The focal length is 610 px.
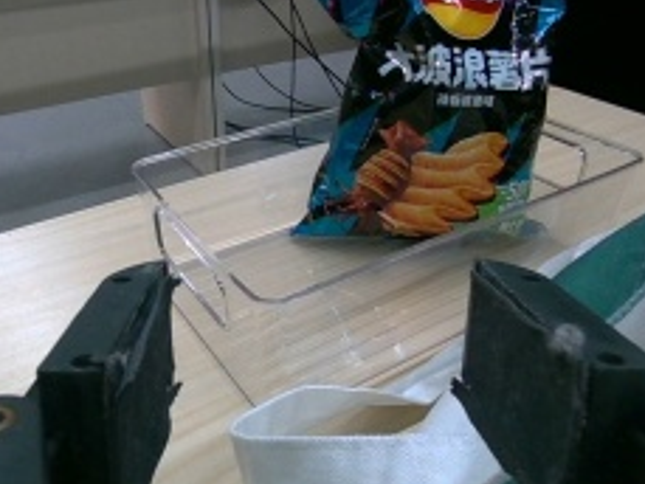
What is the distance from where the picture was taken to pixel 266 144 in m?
0.396

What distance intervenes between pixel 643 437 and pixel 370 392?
8.08 inches

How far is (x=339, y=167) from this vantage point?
37.7 centimetres

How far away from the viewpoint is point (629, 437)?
7.4cm

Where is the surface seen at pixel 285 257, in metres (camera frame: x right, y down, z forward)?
(-0.025, 0.010, 0.404)

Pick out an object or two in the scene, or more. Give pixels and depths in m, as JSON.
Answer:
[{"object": "white bag handle", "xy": [353, 462], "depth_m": 0.160}]

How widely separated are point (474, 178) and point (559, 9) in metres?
0.105

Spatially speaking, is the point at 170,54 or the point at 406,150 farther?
the point at 170,54

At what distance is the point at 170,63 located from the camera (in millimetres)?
1578

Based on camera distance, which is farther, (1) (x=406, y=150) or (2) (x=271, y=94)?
(2) (x=271, y=94)

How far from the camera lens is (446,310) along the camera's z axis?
14.02 inches

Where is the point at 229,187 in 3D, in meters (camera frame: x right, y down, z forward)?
(-0.062, -0.036, 0.400)

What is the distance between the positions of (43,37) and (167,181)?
3.987 ft

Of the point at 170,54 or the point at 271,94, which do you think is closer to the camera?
the point at 170,54

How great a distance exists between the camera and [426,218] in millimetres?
383

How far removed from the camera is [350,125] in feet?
1.189

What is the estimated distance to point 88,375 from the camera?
68 mm
